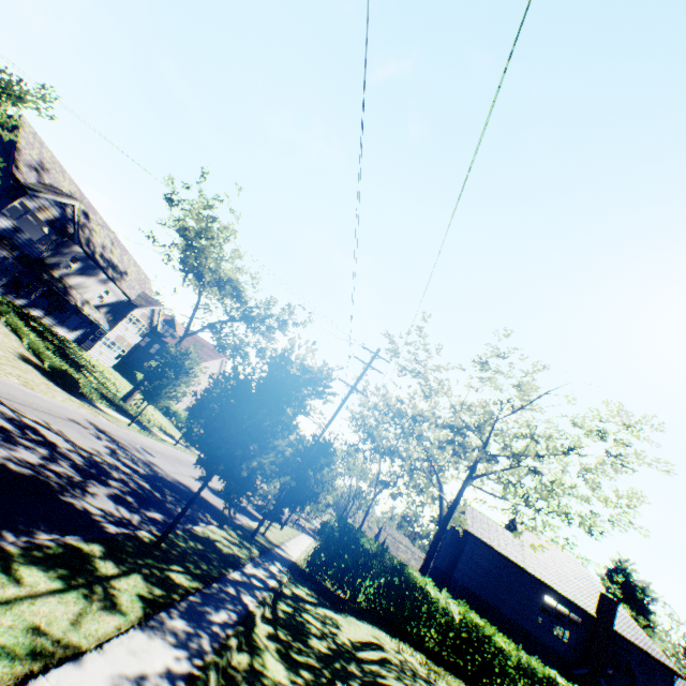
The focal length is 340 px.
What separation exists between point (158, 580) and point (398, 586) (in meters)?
14.0

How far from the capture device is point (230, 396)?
8.98 meters

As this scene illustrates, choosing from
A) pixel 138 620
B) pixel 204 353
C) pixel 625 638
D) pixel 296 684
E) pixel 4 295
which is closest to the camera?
pixel 138 620

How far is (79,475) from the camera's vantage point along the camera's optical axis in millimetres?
9422

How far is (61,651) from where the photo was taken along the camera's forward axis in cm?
399

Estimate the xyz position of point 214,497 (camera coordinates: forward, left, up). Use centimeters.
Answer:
(1983, 740, -895)

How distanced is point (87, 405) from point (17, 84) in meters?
15.2

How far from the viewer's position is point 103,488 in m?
9.74

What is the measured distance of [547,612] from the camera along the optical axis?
117ft

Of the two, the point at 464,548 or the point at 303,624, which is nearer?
the point at 303,624

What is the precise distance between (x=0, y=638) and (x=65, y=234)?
108ft

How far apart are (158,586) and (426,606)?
51.3 feet

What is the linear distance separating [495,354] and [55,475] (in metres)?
17.1

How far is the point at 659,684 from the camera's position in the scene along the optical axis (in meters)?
23.2

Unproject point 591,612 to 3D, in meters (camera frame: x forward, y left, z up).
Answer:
(24.72, -17.88, -19.43)

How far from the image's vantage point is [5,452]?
773 centimetres

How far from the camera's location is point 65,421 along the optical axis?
43.6ft

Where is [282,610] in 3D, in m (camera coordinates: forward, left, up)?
(10.48, 1.85, -8.17)

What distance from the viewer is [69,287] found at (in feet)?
102

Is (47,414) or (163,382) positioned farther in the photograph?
(163,382)

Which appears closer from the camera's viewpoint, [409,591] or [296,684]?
[296,684]

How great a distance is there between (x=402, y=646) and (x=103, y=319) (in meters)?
37.7

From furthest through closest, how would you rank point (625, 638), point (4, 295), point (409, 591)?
point (4, 295)
point (625, 638)
point (409, 591)
